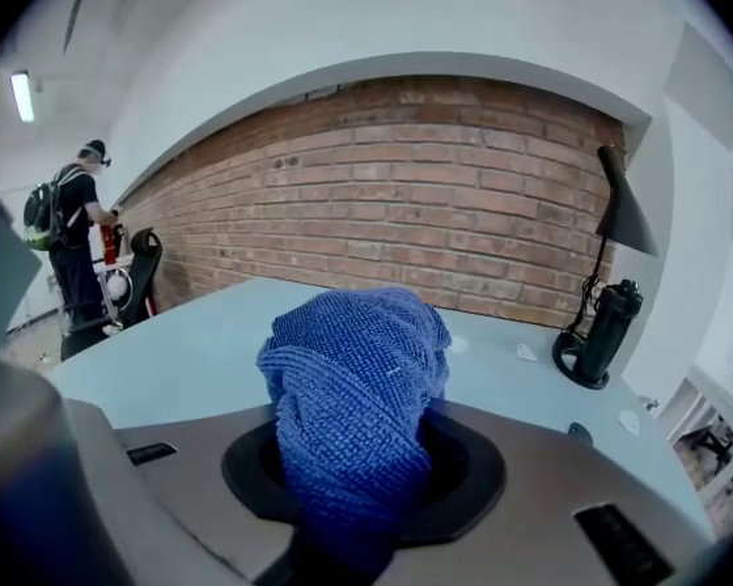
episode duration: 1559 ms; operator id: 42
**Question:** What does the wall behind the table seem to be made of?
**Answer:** Reddish-brown bricks

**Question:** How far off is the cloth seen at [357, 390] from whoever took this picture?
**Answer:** Roughly 6.8 centimeters.

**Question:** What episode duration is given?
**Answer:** The episode duration given is 1559 ms.

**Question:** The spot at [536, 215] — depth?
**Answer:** Roughly 41.0 centimeters.

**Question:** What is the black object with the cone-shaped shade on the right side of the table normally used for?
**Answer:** It is a desk lamp, normally used to light up a work area.

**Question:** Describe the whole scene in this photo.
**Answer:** A gripper holds a bunched-up blue cloth above a pale table, with a brick wall set in a white arch behind it. A black desk lamp and a black bottle-like object stand on the right side of the table. On the left, a person in dark clothes with a backpack stands near some equipment.

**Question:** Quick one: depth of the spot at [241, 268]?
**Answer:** Roughly 83.9 centimeters.

